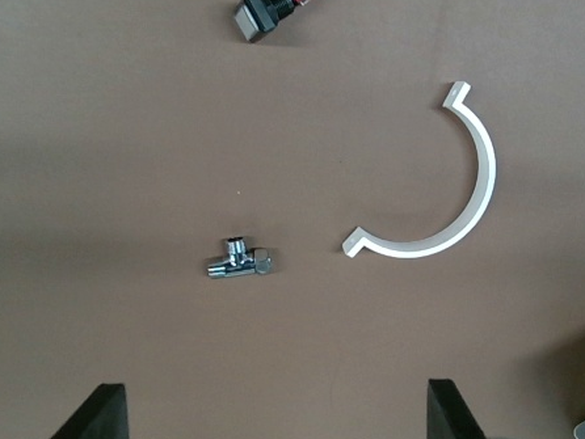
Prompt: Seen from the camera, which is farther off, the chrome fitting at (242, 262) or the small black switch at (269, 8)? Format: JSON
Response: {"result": "chrome fitting"}

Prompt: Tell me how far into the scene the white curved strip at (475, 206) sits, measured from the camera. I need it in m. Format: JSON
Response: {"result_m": 0.487}

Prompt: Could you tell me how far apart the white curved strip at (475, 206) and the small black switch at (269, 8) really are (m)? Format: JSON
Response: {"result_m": 0.265}

